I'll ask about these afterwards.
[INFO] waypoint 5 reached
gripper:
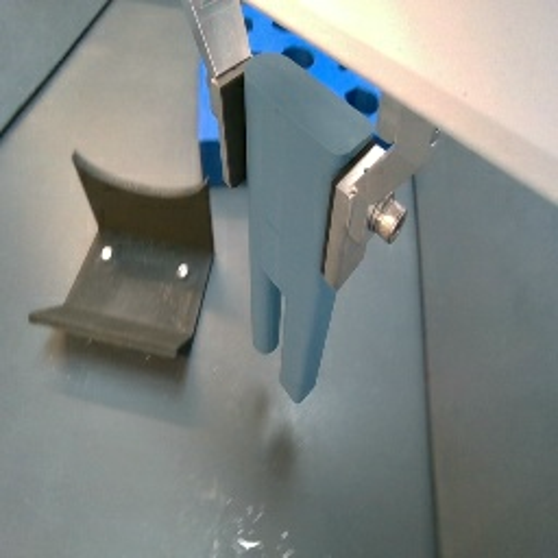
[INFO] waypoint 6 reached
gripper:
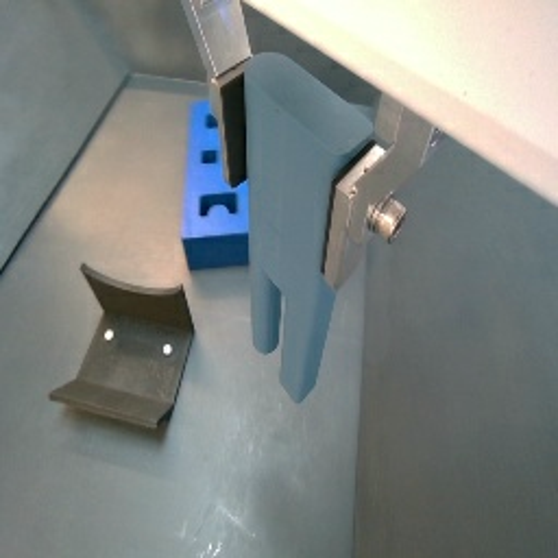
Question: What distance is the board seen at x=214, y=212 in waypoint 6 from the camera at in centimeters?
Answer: 44.7 cm from the camera.

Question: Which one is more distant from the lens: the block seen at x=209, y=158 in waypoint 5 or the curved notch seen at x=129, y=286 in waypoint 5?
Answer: The block is further.

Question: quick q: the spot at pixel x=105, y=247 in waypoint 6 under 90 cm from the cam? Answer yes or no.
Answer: Yes.

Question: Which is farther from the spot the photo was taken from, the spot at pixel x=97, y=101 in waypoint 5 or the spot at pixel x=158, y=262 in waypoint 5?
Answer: The spot at pixel x=97, y=101 in waypoint 5, by depth.

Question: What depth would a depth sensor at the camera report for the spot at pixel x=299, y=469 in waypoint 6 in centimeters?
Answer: Its depth is about 35.2 cm.

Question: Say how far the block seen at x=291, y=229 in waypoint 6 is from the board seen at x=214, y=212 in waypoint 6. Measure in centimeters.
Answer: I get 32.1 cm.

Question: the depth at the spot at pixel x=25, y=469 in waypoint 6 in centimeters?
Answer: The depth is 35.1 cm.

